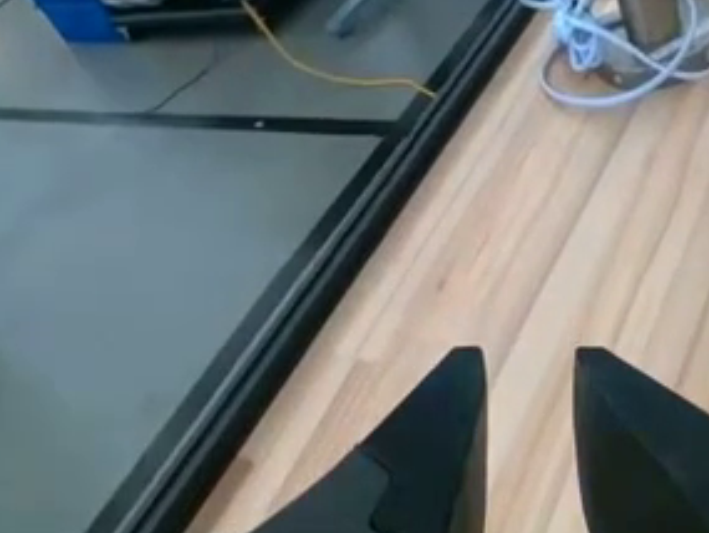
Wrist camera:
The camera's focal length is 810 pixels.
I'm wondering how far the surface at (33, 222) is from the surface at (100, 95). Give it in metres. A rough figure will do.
0.8
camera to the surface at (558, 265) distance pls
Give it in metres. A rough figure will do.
0.5
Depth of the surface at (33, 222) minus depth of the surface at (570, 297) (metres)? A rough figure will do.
2.4
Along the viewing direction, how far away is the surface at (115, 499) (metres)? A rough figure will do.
1.7
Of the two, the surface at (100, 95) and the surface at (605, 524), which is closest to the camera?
surface at (605, 524)
